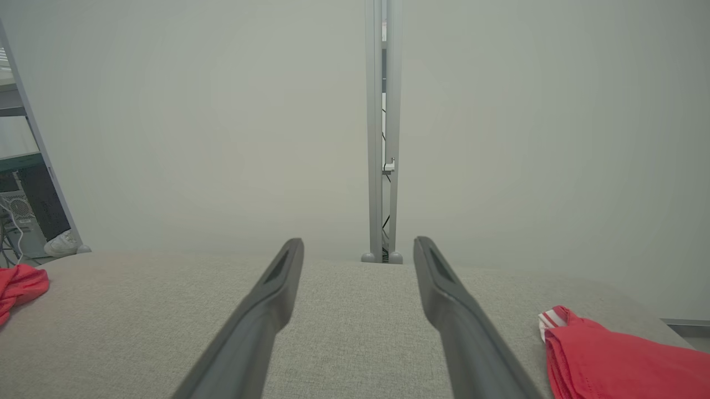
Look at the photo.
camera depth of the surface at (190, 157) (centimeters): 72.7
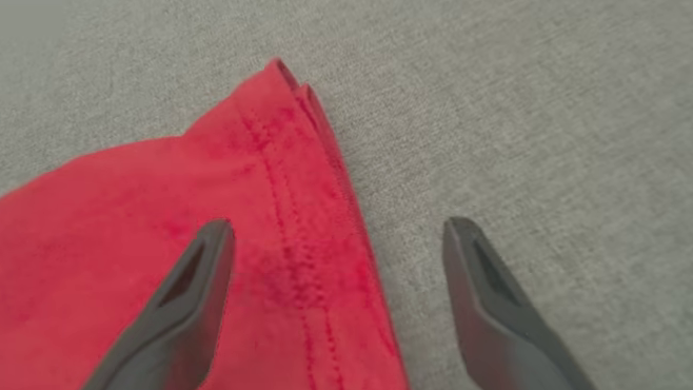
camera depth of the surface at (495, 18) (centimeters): 15.4
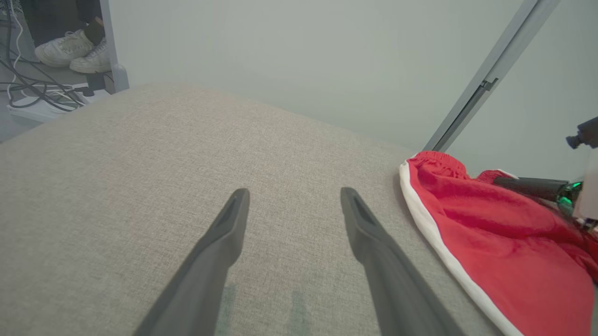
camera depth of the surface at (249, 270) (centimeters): 16.1
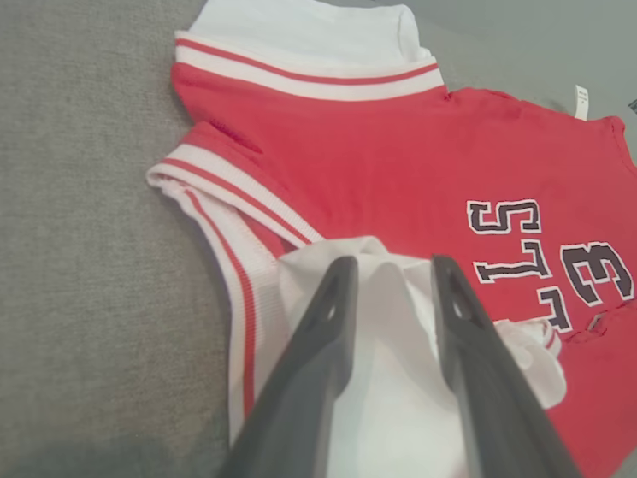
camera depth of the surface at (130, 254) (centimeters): 14.7
